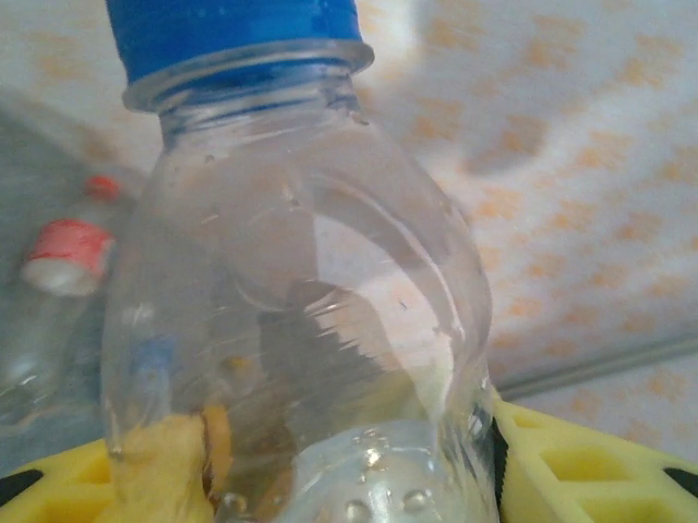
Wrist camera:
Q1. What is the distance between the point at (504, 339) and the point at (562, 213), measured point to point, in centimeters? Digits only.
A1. 28.3

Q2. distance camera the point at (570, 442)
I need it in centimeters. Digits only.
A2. 7.0

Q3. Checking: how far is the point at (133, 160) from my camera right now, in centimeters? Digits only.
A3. 49.6

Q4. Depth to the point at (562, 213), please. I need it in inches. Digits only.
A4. 20.6

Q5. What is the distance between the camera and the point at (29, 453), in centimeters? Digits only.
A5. 34.7

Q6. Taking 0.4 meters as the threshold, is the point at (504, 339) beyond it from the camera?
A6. Yes.

